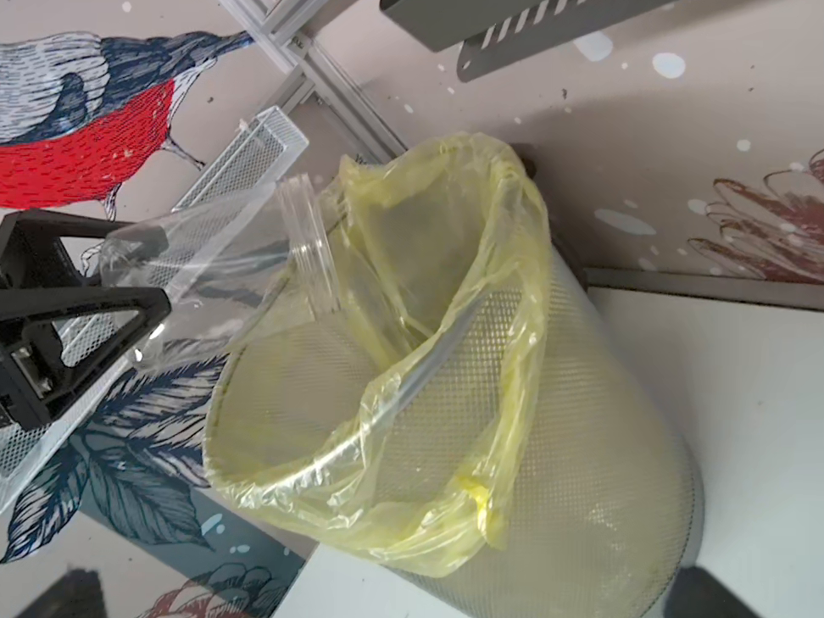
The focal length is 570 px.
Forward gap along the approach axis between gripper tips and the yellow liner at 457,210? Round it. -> 34 cm.
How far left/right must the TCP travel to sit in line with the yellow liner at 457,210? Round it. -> 5 cm to the right.
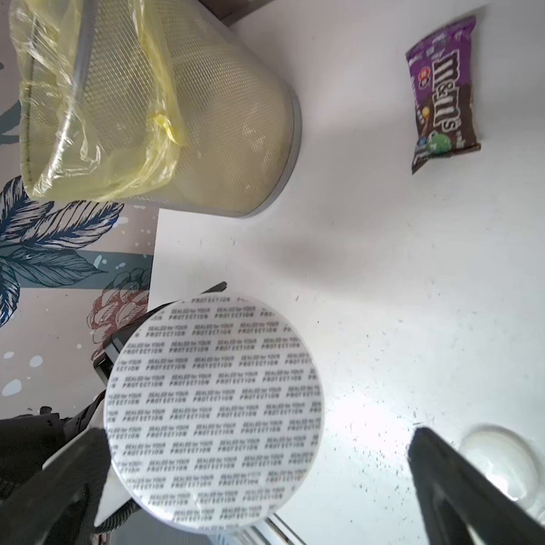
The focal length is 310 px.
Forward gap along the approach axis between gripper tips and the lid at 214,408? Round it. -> 2 cm.
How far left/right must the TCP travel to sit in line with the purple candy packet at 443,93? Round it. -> 17 cm to the right.
